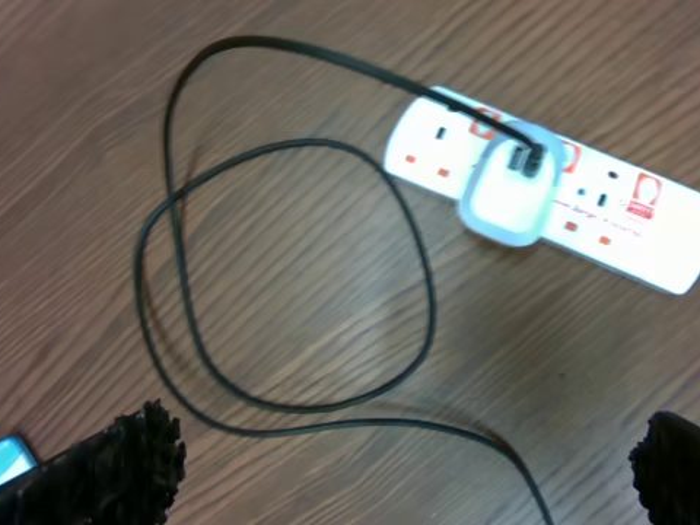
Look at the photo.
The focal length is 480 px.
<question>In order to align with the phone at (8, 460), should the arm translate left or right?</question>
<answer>left</answer>
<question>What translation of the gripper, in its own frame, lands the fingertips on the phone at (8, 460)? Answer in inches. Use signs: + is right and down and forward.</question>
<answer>[-11.3, 7.5, 6.5]</answer>
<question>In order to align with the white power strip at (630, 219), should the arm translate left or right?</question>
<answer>right</answer>
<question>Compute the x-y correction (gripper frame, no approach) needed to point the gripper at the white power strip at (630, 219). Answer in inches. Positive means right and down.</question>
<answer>[5.1, 1.0]</answer>
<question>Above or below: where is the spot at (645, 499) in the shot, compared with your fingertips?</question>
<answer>below</answer>
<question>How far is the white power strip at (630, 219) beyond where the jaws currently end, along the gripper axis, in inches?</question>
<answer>7.9</answer>
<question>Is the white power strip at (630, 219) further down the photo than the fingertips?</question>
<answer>no</answer>
